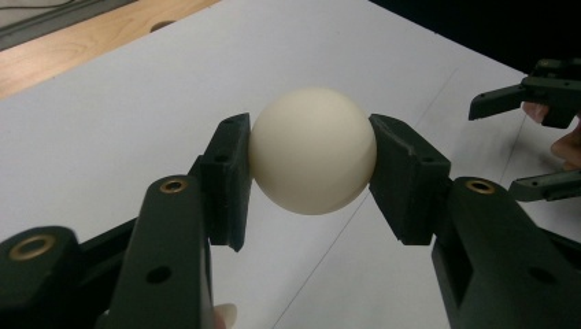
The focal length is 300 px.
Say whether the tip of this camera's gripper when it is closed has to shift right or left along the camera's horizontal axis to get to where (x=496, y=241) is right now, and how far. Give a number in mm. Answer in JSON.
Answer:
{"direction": "right", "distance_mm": 37}

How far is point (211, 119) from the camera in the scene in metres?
0.277

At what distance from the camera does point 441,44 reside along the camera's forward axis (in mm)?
415

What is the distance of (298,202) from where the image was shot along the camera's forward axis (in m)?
0.098

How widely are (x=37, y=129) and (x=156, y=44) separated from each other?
0.149 metres

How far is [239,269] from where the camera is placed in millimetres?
204

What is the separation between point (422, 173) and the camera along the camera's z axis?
7.9 cm

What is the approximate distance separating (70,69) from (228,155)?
305mm

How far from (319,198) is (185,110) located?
22.2cm

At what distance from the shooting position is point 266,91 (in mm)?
311

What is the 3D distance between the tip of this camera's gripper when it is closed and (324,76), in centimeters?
25.3

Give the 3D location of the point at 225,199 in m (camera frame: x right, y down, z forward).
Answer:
(-0.018, 0.010, 0.081)

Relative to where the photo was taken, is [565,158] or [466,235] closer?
[466,235]

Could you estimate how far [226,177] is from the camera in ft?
0.259

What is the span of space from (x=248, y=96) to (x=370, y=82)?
0.470 ft

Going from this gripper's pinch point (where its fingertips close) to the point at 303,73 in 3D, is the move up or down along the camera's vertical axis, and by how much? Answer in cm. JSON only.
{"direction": "up", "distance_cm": 9.8}

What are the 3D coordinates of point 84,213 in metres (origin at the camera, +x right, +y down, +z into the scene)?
(-0.148, 0.035, 0.212)

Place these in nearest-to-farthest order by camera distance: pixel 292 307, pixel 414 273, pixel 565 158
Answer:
pixel 292 307, pixel 414 273, pixel 565 158

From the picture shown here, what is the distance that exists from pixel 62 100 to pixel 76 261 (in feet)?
0.900

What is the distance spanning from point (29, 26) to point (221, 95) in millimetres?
1688

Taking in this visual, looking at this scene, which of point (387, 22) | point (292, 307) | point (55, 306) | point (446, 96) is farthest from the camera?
point (387, 22)

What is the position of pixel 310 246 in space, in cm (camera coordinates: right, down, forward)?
(1.5, 6.0, 22.0)

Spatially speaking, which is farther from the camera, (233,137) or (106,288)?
(233,137)

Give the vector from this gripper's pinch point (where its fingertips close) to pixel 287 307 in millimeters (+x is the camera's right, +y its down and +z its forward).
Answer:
(-7, 98, 86)

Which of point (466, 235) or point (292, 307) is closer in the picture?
point (466, 235)

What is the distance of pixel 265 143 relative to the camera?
100 millimetres

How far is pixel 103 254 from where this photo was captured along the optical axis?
70 millimetres
